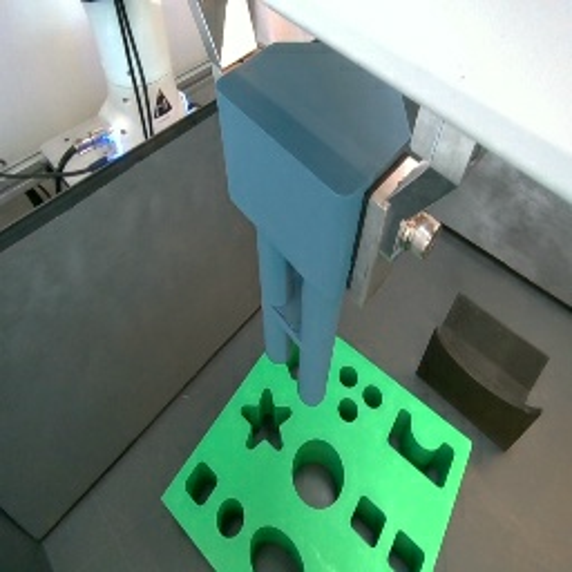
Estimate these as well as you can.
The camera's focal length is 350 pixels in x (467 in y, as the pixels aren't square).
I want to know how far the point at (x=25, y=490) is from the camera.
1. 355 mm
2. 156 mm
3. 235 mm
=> 1
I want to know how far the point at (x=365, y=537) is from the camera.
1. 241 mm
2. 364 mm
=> 2
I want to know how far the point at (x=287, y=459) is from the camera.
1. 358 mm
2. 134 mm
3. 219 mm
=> 1
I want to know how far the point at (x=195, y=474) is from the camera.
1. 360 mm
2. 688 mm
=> 1
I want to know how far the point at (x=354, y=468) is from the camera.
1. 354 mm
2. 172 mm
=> 1
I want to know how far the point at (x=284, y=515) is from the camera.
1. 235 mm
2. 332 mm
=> 2
